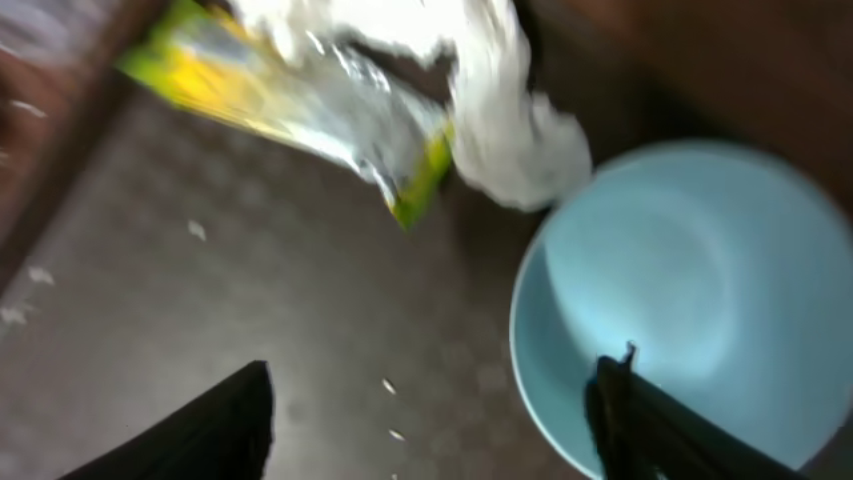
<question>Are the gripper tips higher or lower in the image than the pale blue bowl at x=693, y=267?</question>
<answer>lower</answer>
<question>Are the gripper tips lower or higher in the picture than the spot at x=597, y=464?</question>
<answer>higher</answer>
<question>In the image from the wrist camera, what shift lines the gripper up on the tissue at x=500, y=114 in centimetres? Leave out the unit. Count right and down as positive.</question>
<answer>(2.9, -4.5)</answer>
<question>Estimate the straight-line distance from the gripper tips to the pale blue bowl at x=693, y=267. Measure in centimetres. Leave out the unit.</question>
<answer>15.2</answer>
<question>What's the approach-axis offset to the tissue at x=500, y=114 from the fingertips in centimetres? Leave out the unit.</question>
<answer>10.0</answer>
